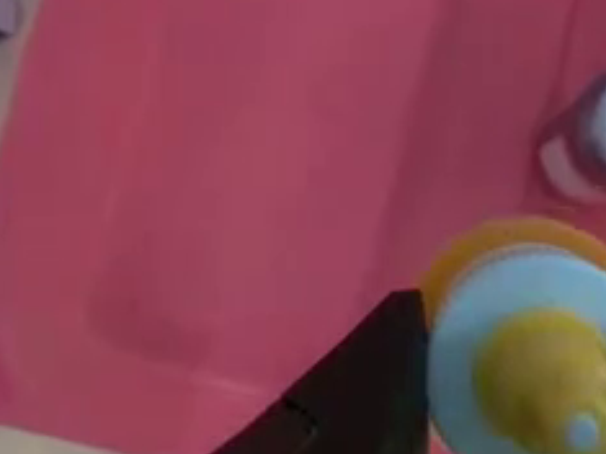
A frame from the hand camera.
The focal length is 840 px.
> How far does pixel (411, 143) lie from the point of view of this shot?
About 282 millimeters.
> How far does the cap at pixel (470, 367) lie from the point of view of this shot?
About 90 millimeters.
> How far does pixel (241, 411) lie from the point of view of this shot?
About 289 millimeters.
> How far does pixel (70, 285) lie from the point of view of this shot?
About 297 millimeters.
> How far does pixel (220, 99) lie from the point of view of this shot?
About 291 millimeters.
> How far does pixel (205, 39) lie from the point of view of this shot?
About 291 millimeters.
